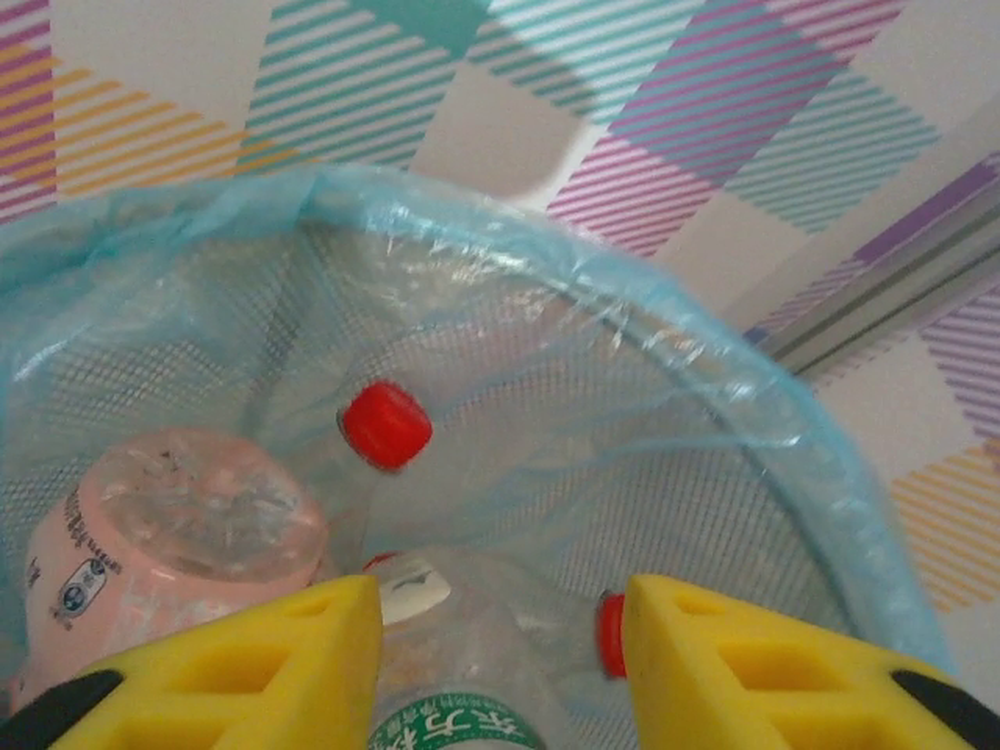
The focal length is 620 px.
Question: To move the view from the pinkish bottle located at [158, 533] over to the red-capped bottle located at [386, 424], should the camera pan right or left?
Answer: right

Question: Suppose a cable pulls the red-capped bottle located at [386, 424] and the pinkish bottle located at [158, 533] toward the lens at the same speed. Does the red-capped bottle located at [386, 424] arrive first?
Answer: no

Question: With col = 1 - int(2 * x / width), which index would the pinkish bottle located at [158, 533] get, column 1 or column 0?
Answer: column 1

